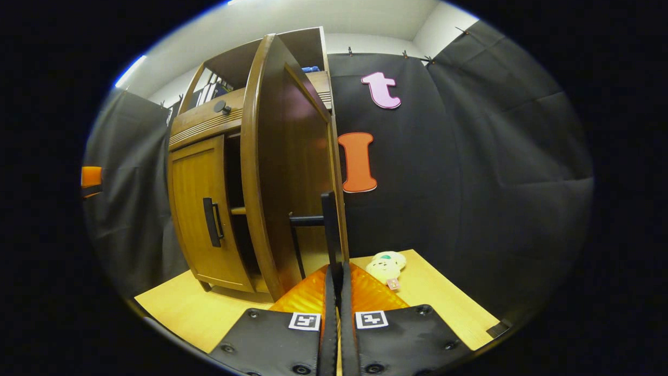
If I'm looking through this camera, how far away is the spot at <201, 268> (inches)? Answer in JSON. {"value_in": 16.0}
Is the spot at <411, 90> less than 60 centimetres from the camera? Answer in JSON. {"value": false}
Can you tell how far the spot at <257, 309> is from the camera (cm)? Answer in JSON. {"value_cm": 6.0}
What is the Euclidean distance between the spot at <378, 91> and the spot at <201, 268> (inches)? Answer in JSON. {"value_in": 49.1}
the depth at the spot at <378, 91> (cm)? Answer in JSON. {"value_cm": 81.6}
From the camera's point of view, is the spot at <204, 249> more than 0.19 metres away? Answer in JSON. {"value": true}
